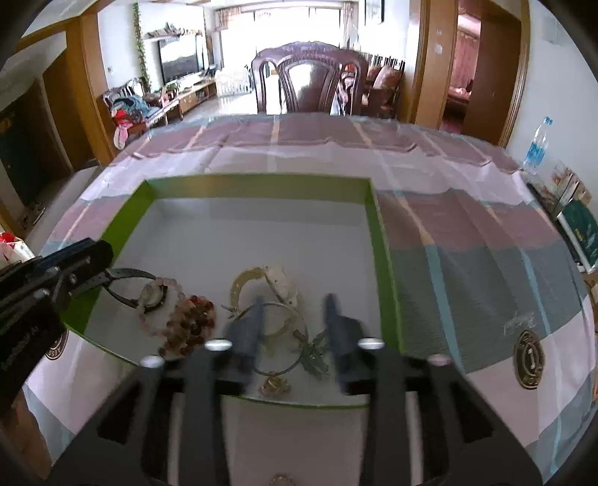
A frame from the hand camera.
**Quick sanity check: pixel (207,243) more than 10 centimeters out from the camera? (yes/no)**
yes

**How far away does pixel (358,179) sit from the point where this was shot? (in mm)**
224 millimeters

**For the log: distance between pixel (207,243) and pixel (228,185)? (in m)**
0.074 meters

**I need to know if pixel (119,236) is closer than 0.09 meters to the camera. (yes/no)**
no

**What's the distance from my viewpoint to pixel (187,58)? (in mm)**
3102 millimeters

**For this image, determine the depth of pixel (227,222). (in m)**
0.281 meters

